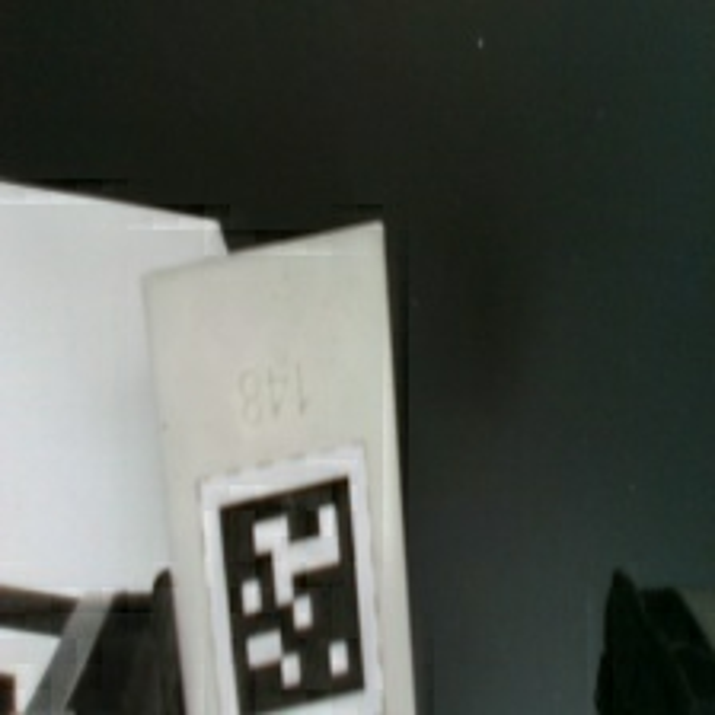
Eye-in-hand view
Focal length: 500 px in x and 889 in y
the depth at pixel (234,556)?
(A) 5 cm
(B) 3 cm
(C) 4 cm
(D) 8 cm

D

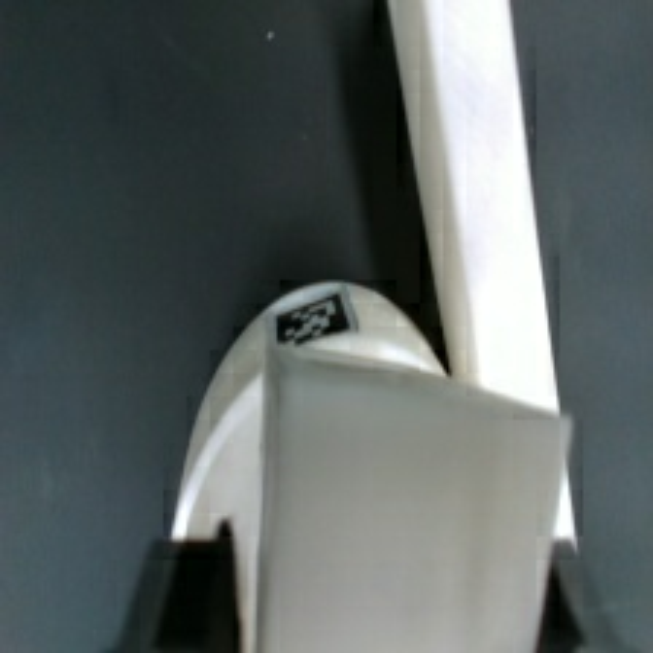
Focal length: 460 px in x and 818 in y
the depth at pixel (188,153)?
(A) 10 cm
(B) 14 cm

B

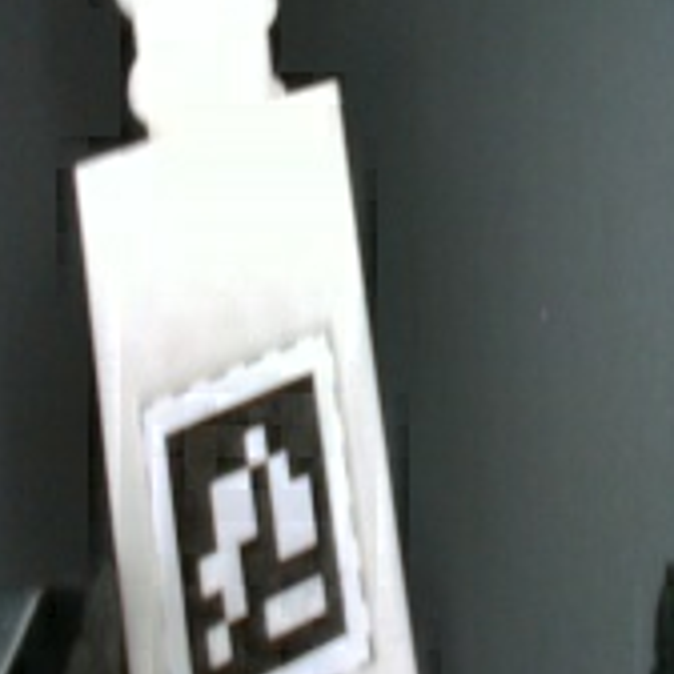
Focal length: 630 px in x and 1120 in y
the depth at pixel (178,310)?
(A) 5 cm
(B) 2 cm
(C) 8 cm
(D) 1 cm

C

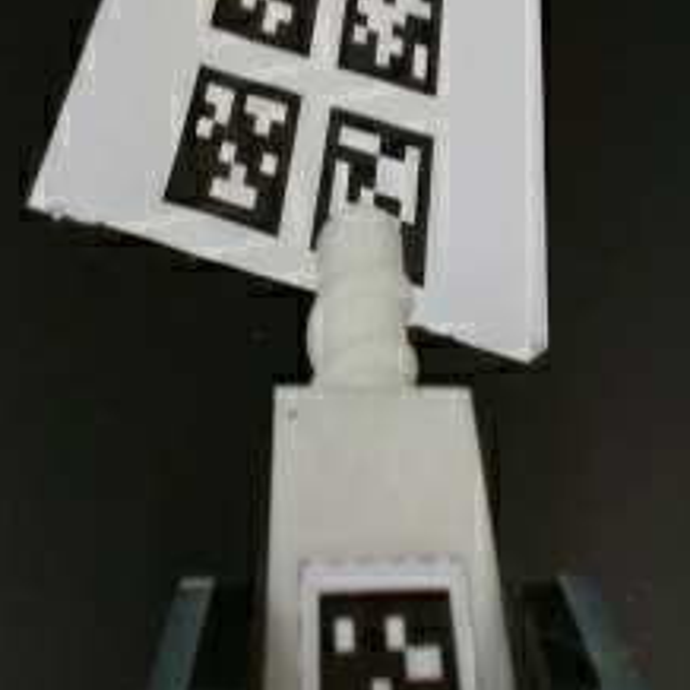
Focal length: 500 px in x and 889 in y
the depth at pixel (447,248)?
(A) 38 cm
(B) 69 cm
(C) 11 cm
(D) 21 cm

D

